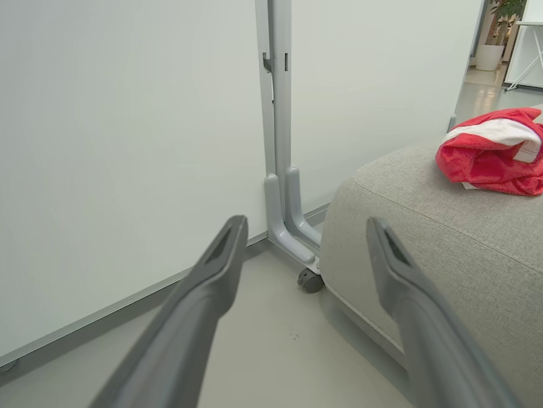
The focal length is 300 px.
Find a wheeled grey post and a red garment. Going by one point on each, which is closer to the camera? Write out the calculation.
Wheeled grey post: at (282, 152), depth ~ 72.4 cm
Red garment: at (496, 152), depth ~ 37.9 cm
Comparison: 37.9 < 72.4
Answer: red garment
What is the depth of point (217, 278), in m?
0.079
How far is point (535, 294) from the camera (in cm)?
30.2
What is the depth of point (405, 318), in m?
0.076
